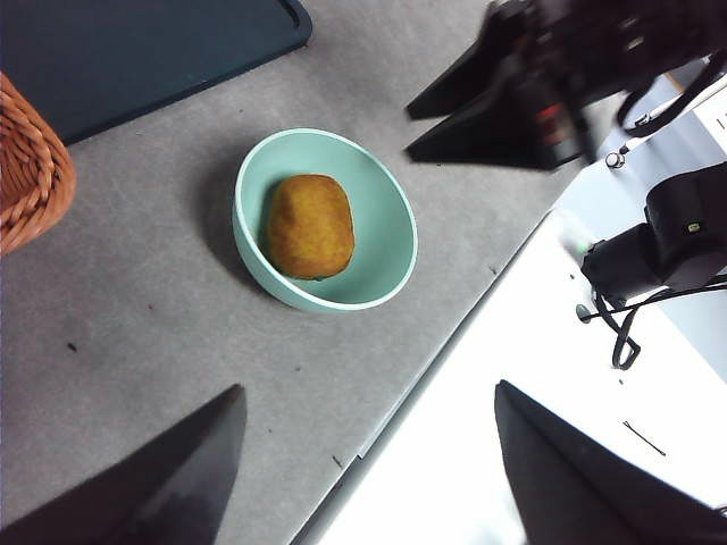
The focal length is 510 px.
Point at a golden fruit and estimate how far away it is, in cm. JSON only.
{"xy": [310, 225], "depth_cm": 31.2}
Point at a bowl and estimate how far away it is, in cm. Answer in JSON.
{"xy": [386, 227], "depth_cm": 35.9}
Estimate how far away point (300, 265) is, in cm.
31.6
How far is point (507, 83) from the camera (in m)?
0.26
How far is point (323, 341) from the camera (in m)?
0.34
